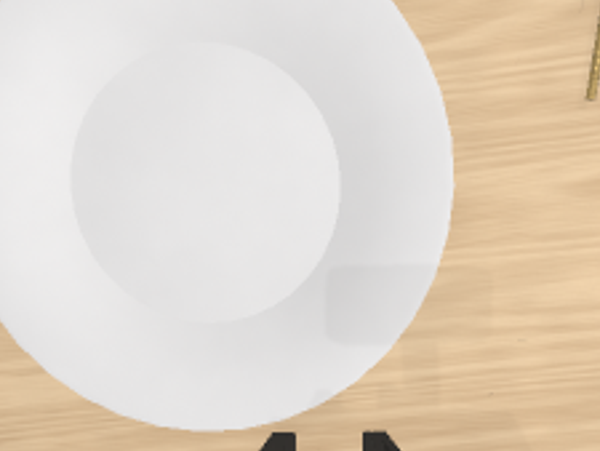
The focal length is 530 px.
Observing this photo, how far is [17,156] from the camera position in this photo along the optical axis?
22.6 cm

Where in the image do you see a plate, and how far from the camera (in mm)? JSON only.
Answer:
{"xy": [201, 166], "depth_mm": 224}

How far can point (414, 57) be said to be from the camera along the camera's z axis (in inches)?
7.80

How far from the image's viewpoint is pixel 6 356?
243 millimetres

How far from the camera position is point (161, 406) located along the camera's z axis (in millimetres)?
217

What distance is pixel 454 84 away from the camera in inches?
8.42

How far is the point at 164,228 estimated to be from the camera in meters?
0.227
